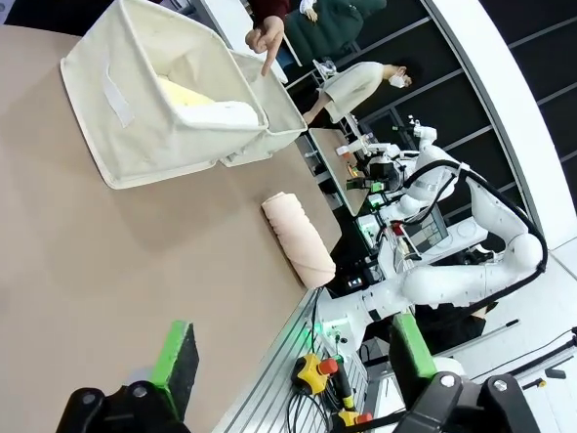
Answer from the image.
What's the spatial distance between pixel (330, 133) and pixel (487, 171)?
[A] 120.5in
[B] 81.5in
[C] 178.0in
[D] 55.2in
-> [A] 120.5in
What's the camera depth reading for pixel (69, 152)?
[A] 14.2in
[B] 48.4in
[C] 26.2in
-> [A] 14.2in
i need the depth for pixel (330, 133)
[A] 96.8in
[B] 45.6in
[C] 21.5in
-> [A] 96.8in
